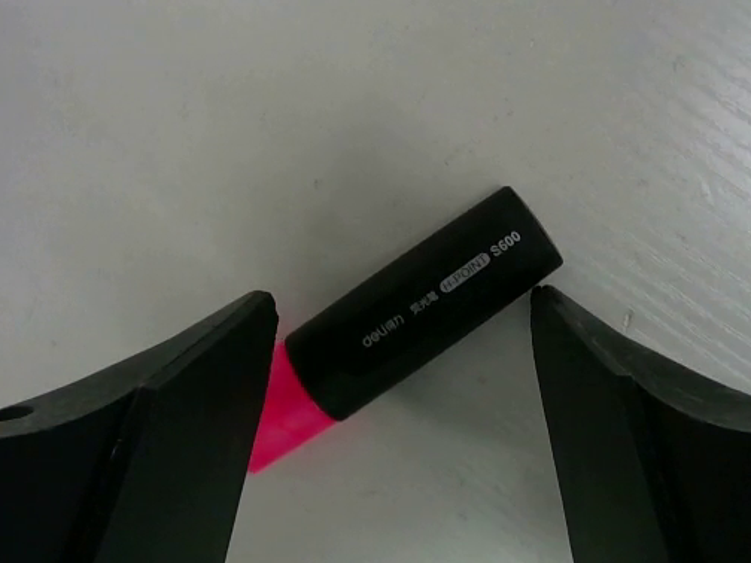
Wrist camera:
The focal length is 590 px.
Question: If the highlighter at pixel (414, 309) and the pink cap at pixel (292, 420) were accidentally swapped, on which side of the pink cap at pixel (292, 420) would the highlighter at pixel (414, 309) then be, left or right?
Answer: left

Question: If the robot collected items in top-down order as shown in the photo, which of the highlighter at pixel (414, 309) or the pink cap at pixel (292, 420) would be collected later?
Answer: the pink cap

Question: If a robot misplaced the pink cap at pixel (292, 420) onto the highlighter at pixel (414, 309)'s location, which direction in the image fixes it, left or right?
Answer: left

